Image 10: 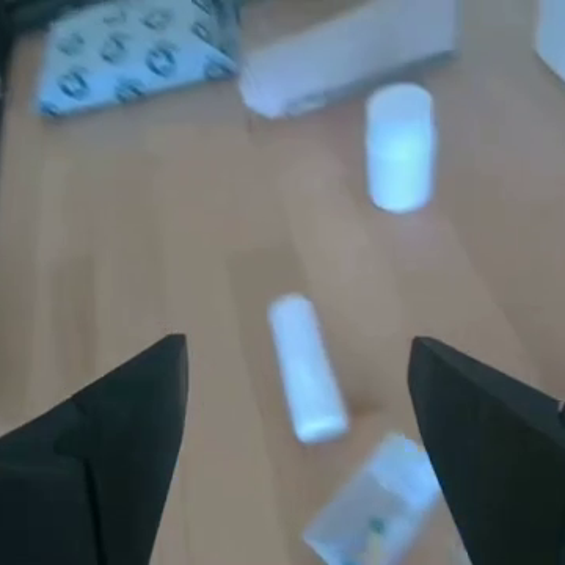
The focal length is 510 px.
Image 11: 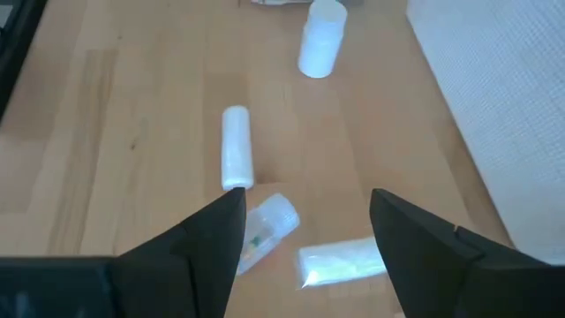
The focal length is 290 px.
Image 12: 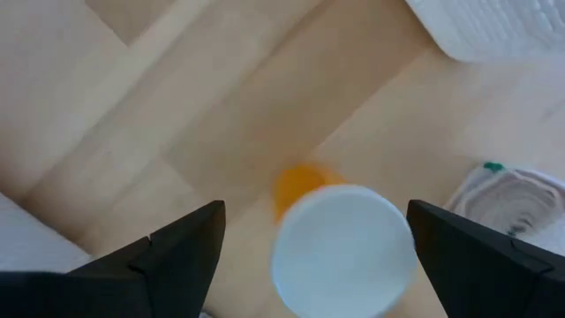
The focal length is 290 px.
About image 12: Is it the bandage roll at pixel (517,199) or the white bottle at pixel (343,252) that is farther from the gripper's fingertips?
The bandage roll.
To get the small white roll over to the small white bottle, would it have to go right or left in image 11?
Right.
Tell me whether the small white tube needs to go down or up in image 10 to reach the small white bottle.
Up.
